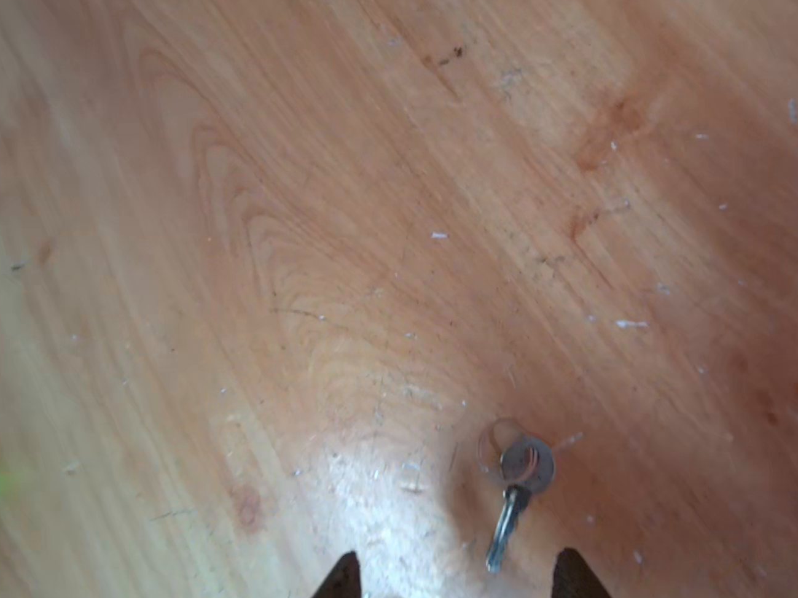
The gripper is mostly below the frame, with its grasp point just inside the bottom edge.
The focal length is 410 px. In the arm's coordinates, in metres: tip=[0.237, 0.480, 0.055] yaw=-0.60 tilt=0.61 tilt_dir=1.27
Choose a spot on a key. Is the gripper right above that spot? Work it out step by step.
Key: at (512, 490)
Spot straight below the gripper: (479, 522)
Offset right in the picture: about 0.011 m
Offset up in the picture: about 0.009 m
Picture right, in the arm's axes = (cos(yaw), sin(yaw)) = (cos(-0.60), sin(-0.60)) = (0.825, -0.565)
Picture up, in the arm's axes = (-sin(yaw), cos(yaw)) = (0.565, 0.825)
Move = offset right * picture right + offset up * picture up = 0.011 * (0.825, -0.565) + 0.009 * (0.565, 0.825) = (0.014, 0.001) m
Goal = tip + move = (0.237, 0.480) + (0.014, 0.001) = (0.251, 0.481) m
Length of the move = sqrt(0.014^2 + 0.001^2) = 0.014 m
Lined up (within 0.02 m)? 0.014 < 0.02, so yes
